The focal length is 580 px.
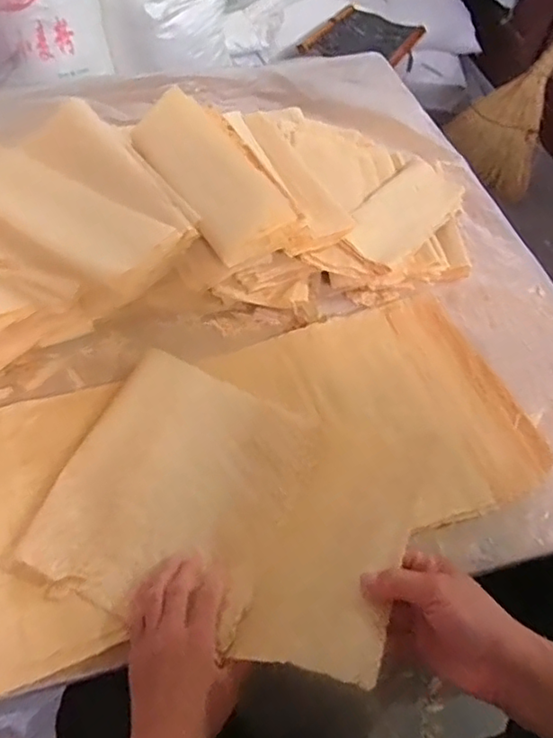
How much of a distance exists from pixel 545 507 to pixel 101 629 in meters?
0.482

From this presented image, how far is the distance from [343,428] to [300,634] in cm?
23.2

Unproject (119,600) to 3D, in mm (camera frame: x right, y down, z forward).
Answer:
(-151, 217, 574)

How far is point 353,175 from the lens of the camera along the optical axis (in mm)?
868

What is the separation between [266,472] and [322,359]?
0.169 m

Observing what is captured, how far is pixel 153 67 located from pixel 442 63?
1.106 metres

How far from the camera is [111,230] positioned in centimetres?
65.3

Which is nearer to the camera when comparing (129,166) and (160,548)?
(160,548)

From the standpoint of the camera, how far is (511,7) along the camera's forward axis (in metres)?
1.872

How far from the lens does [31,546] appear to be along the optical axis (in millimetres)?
568

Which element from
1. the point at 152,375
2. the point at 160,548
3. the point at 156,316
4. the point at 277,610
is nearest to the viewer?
the point at 277,610

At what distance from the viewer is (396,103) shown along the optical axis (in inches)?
44.52

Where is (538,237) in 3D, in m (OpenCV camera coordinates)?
(0.790, -0.405, 1.767)

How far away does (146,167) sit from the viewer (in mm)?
733

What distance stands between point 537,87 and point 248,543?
154.6cm

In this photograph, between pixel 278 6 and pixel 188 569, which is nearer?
pixel 188 569

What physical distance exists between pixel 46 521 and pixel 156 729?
0.205 m

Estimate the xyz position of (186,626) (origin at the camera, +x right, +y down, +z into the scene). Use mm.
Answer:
(-81, 224, 540)

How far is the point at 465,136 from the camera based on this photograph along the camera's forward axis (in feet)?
5.655

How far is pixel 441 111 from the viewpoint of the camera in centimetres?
186.1

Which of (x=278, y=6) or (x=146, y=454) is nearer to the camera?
(x=146, y=454)

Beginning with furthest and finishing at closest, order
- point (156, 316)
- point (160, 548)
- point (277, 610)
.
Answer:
point (156, 316) > point (160, 548) > point (277, 610)

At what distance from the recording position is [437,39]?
1942mm
